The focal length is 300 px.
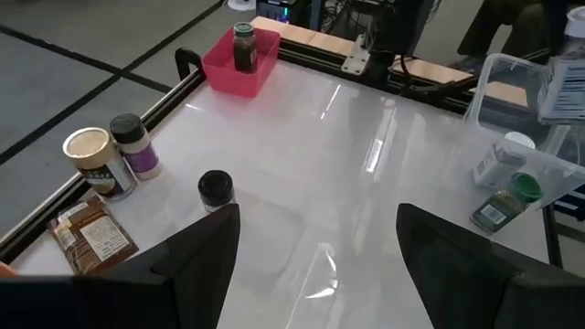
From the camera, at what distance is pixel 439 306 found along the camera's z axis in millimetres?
81

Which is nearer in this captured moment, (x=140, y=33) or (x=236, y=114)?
(x=236, y=114)

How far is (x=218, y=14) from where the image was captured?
268.1 centimetres

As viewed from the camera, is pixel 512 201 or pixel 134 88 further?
pixel 134 88

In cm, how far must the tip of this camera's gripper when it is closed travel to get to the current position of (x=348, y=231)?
38.0

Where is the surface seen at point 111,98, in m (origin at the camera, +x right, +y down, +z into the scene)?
(-1.186, -0.444, 1.897)

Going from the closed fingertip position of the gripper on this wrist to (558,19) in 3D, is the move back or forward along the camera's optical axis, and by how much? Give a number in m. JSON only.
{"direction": "forward", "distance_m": 0.164}

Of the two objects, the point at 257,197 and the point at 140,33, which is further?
the point at 140,33

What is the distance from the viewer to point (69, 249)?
0.412m

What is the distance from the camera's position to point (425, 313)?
15.83 inches

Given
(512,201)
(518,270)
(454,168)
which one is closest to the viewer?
(518,270)

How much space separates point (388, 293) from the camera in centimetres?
41.6

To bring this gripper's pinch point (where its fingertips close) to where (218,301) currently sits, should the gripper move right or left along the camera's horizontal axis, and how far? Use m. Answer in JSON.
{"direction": "left", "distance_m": 0.032}

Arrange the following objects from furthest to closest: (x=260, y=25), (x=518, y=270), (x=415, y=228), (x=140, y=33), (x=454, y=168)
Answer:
(x=140, y=33)
(x=260, y=25)
(x=454, y=168)
(x=415, y=228)
(x=518, y=270)

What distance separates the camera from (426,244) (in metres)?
0.086

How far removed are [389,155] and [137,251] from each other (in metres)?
0.467

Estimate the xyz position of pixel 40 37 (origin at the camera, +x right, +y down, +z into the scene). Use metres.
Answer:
(-1.956, -0.994, 2.258)

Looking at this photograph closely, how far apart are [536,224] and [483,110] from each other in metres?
0.259

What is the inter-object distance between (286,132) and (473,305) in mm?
547

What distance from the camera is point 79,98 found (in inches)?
73.90

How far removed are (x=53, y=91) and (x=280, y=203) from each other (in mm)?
2151

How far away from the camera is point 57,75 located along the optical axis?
6.571 ft

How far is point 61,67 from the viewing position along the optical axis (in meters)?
2.055

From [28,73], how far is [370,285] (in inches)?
102.46

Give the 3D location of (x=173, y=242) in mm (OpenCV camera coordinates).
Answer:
(-30, 19, 74)

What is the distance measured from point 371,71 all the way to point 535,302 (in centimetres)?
70.9

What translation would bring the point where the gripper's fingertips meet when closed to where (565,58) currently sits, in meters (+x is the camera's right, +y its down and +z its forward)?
(0.244, -0.120, 0.165)
